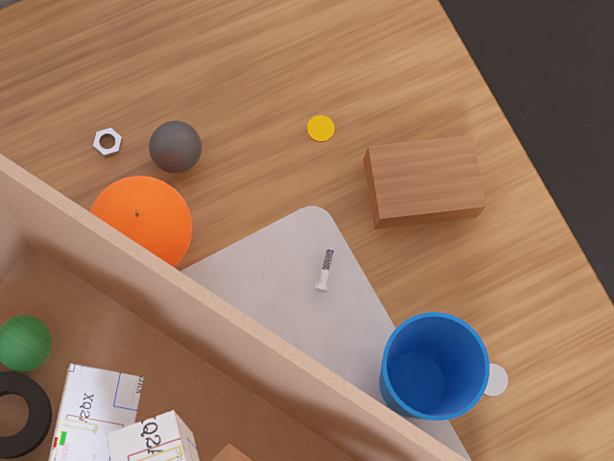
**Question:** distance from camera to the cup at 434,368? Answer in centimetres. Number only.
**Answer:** 88.2

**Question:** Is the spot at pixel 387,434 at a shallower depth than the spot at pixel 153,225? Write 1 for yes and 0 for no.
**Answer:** 1

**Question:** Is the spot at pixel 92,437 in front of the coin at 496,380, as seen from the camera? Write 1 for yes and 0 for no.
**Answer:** 1

